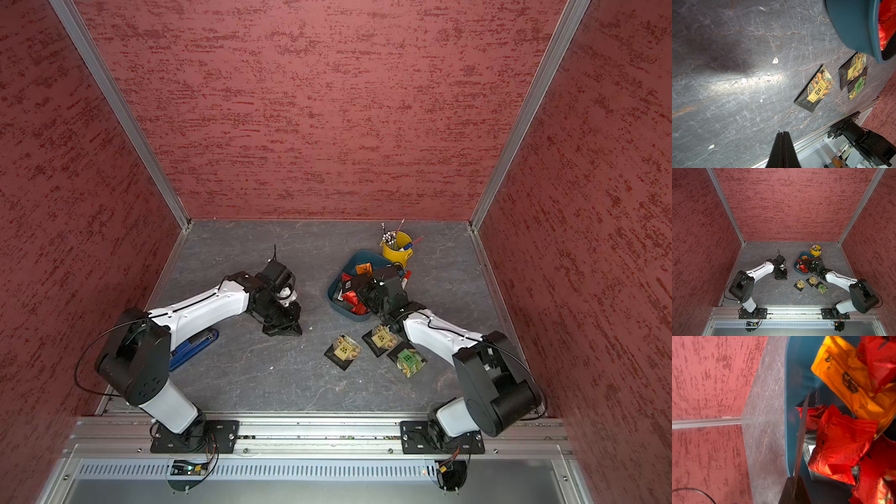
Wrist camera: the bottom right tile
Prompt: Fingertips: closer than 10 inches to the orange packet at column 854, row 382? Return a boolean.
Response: True

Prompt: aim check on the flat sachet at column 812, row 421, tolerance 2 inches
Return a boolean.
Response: True

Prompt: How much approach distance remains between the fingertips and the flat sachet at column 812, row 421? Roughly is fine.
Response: Moving straight along its axis, the tool tip reaches the level of the flat sachet at column 812, row 421 after 0.08 metres.

